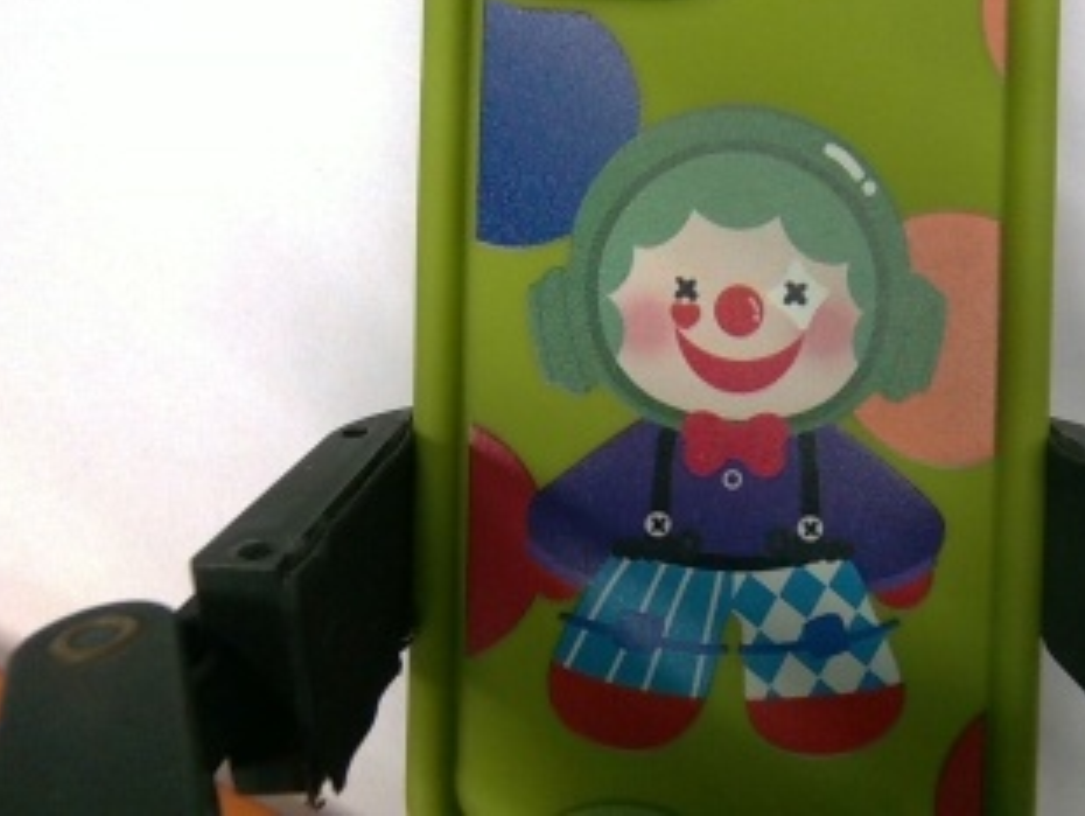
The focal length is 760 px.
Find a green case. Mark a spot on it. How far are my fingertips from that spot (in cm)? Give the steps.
Where the fingertips would meet: at (703, 454), depth: about 11.2 cm
Green case: at (733, 246), depth: about 7.1 cm
Forward = object depth - fingertip depth = 7.1 - 11.2 = -4.1 cm
Right of the fingertips: about -0.1 cm
Down from the fingertips: about -2.2 cm
Distance = sqrt(forward^2 + right^2 + down^2) = sqrt((-4.1)^2 + (-0.1)^2 + (-2.2)^2) = 4.7 cm
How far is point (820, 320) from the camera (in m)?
0.071
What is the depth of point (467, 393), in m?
0.072
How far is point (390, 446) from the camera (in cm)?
7.0
